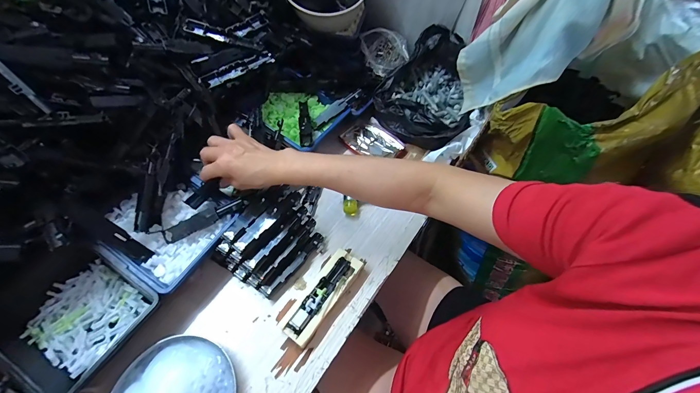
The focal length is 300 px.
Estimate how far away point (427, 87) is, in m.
0.549
